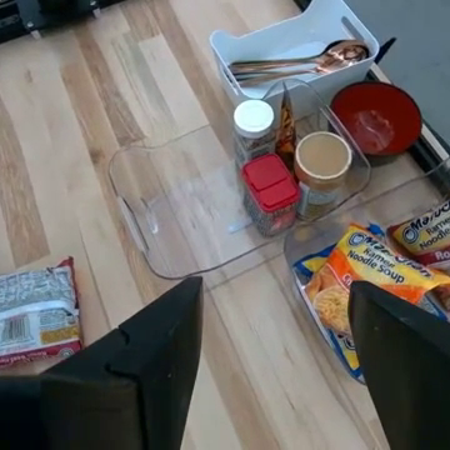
To grab the tan-lidded jar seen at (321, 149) from the side while staying clear of the red-bordered packet seen at (19, 306), approach from its right or left side, camera's view?
Options: left | right
right
To pass between the red-bordered packet seen at (19, 306) and the tan-lidded jar without going around either, which side of the tan-lidded jar should the fingers skim past, right or left?
Options: left | right
left
